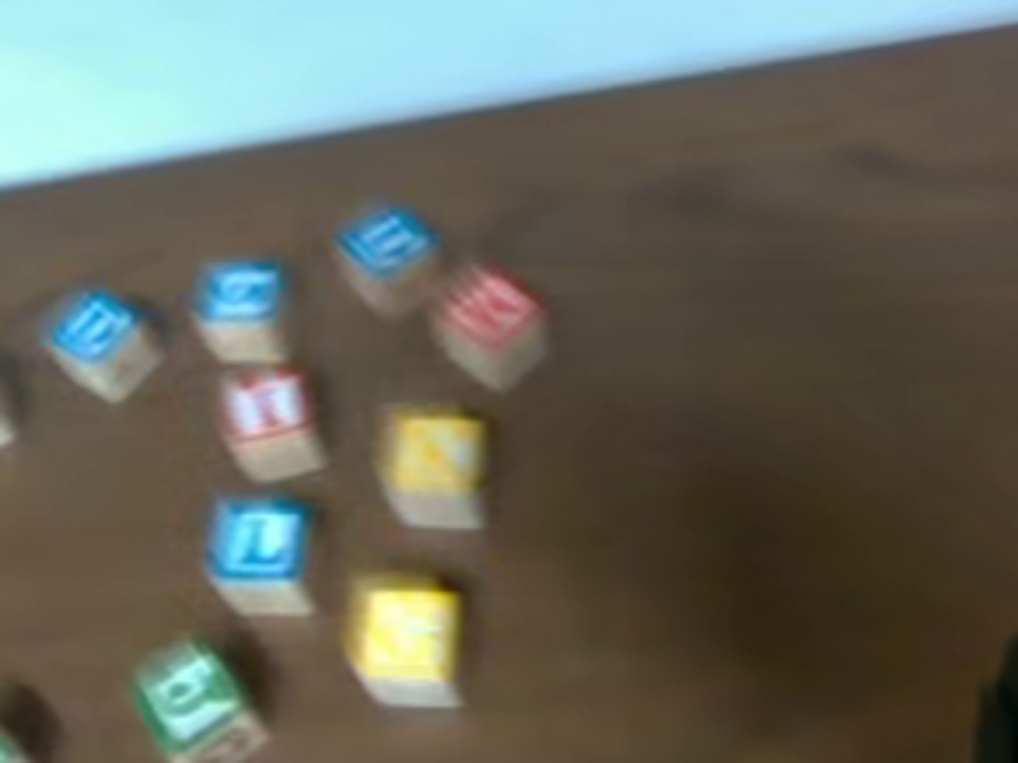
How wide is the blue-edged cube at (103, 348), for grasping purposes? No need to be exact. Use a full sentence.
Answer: The real-world width of the blue-edged cube at (103, 348) is close to 5 cm.
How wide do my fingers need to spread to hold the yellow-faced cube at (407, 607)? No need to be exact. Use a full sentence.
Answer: The width across the yellow-faced cube at (407, 607) works out to 4 cm.
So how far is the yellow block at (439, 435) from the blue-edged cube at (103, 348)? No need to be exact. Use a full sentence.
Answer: A string stretched from the yellow block at (439, 435) to the blue-edged cube at (103, 348) would measure 16 cm.
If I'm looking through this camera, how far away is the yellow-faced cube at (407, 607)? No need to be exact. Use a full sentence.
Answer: The estimated depth of the yellow-faced cube at (407, 607) from the camera is 39 cm.
